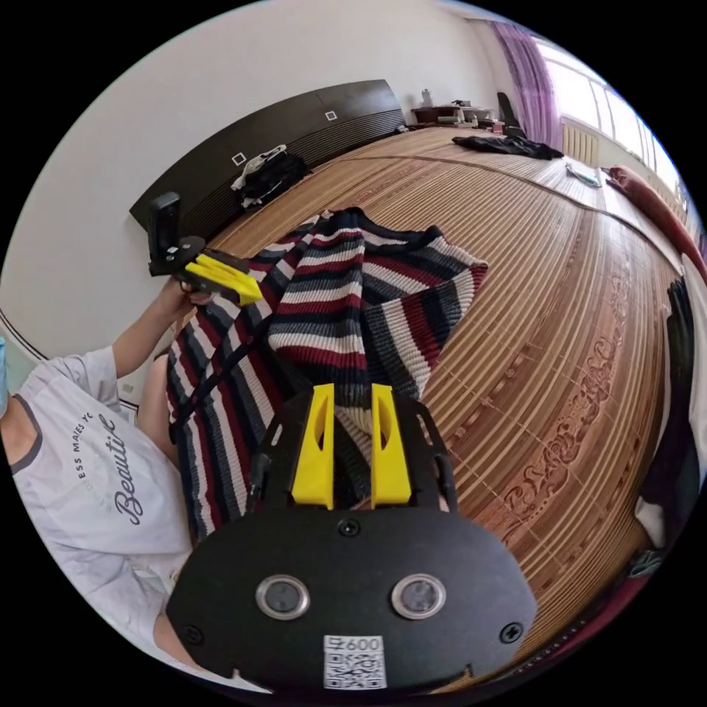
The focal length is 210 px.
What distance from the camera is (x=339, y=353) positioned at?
26.1 centimetres

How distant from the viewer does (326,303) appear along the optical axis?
0.33 metres

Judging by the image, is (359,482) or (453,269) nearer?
(359,482)

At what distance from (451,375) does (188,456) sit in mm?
501

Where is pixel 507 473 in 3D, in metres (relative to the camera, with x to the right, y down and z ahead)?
(0.154, 0.108, 0.151)

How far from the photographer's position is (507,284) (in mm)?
257

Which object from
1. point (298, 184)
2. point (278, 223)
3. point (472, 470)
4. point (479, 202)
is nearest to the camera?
point (472, 470)

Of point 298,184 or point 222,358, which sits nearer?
point 222,358

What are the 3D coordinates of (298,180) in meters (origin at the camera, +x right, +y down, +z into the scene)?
(-0.297, -1.052, 0.897)

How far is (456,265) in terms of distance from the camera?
293 millimetres

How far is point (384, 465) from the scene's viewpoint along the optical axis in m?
0.07

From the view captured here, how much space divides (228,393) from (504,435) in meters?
0.44

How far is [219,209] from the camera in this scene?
3.607ft

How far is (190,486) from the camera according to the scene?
29.0cm

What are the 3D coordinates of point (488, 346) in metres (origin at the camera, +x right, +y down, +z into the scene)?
(0.182, -0.022, 0.237)

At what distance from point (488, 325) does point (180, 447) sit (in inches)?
24.43

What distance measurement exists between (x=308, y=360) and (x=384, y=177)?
735 millimetres

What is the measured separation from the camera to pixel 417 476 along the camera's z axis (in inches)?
2.50

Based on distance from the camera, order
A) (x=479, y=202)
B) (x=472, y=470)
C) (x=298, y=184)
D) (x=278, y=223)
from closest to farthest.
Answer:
(x=472, y=470)
(x=479, y=202)
(x=278, y=223)
(x=298, y=184)

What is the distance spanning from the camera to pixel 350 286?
32.6cm

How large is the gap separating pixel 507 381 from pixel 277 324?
1.137ft

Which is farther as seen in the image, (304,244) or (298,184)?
(298,184)

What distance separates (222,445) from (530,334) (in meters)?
0.51
